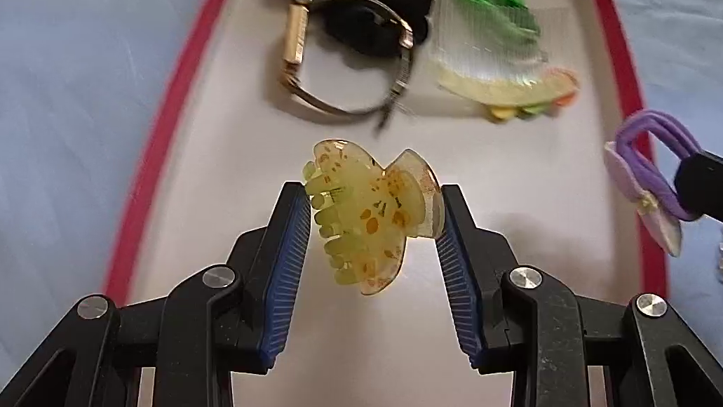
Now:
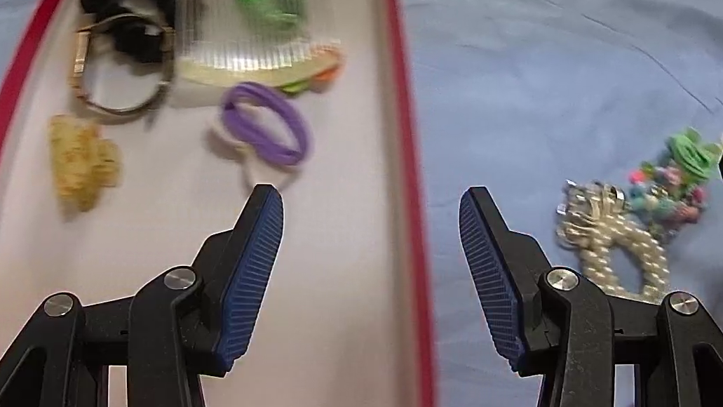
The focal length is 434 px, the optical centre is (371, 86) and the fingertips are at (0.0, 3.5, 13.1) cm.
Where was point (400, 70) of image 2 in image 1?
[635, 106]
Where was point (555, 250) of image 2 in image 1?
[715, 284]
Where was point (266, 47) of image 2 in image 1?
[506, 61]
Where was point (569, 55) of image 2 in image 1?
[719, 104]
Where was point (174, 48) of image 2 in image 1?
[414, 45]
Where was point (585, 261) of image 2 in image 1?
out of view
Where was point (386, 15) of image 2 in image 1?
[606, 46]
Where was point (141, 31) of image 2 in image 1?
[369, 17]
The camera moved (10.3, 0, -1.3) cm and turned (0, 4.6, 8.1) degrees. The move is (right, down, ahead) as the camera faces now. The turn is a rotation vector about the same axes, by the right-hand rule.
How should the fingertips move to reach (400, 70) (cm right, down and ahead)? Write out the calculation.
In image 1: (635, 106)
Lens distortion: too large to triangulate
Depth ~ 21.9 cm
Right of the camera = (x - centre x) * depth / focal length = (400 - 371) * 21.9 / 434 = 1.5 cm
Down from the camera = (y - centre y) * depth / focal length = (70 - 86) * 21.9 / 434 = -0.8 cm
Offset = (right, down, depth) - fingertips = (1.5, -0.8, 21.9) - (0.0, 3.5, 13.1) = (1.5, -4.3, 8.8) cm
Would closing now pinch that exact spot? no
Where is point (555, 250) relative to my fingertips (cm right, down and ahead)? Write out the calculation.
In image 1: (715, 284)
Lens distortion: too large to triangulate
Depth ~ 20.1 cm
Right of the camera ~ 9.6 cm
Down from the camera ~ 8.5 cm
Offset = (right, down, depth) - fingertips = (9.6, 8.5, 20.1) - (0.0, 3.5, 13.1) = (9.6, 5.0, 7.0) cm
Would closing now pinch that exact spot? no
